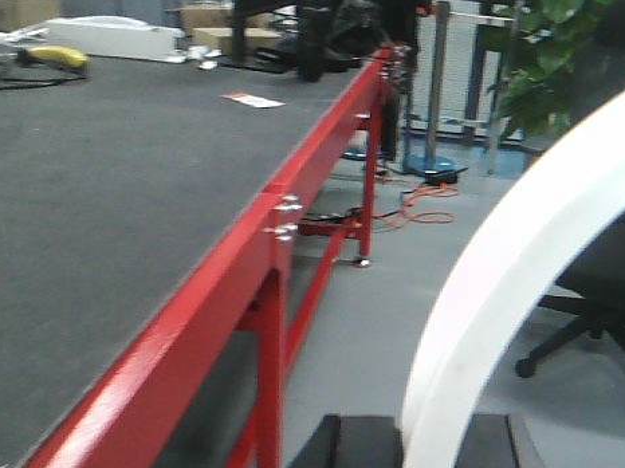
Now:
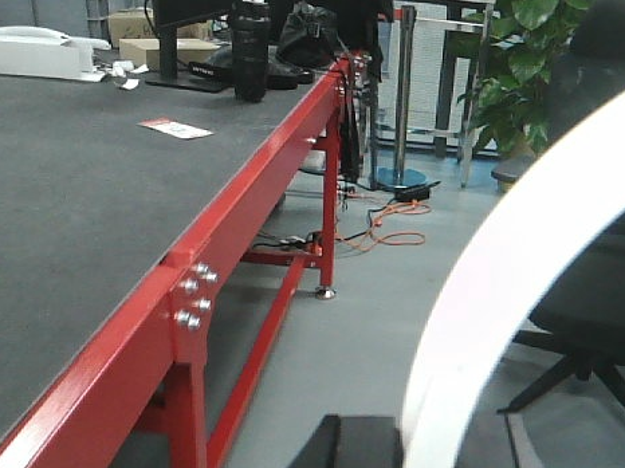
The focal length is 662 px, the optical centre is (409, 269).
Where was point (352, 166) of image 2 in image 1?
[391, 145]
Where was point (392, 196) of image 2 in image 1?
[423, 180]
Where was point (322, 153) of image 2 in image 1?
[365, 133]
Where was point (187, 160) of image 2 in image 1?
[265, 124]
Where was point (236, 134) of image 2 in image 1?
[303, 105]
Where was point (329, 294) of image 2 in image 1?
[365, 263]
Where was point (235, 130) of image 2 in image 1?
[302, 102]
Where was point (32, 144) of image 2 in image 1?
[140, 109]
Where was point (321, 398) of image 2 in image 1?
[356, 349]
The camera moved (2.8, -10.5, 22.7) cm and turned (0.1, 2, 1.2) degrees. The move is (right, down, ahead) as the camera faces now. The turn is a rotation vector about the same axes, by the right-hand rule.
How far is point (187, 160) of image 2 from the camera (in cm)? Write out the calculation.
In image 1: (265, 124)
Lens distortion: small
With the camera's turn undone = (265, 124) rotated by (-0.1, -2, -1.2) degrees = (238, 127)
Shift in x = 238 − 187 = 51 px
Pixels from centre = 238 − 409 = -171 px
Depth = (focal length × move right − pixels from centre × move ahead) / shift = (662 × 2.8 − (-171) × 22.7) / 51 = (1853.6 − (-3881.7)) / 51 = 5735.3 / 51 = 112.5 cm
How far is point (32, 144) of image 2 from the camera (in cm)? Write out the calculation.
In image 1: (140, 109)
Lens distortion: small
With the camera's turn undone = (140, 109) rotated by (-0.1, -2, -1.2) degrees = (109, 114)
Shift in x = 109 − 32 = 77 px
Pixels from centre = 109 − 409 = -300 px
Depth = (focal length × move right − pixels from centre × move ahead) / shift = (662 × 2.8 − (-300) × 22.7) / 77 = (1853.6 − (-6810)) / 77 = 8663.6 / 77 = 112.5 cm
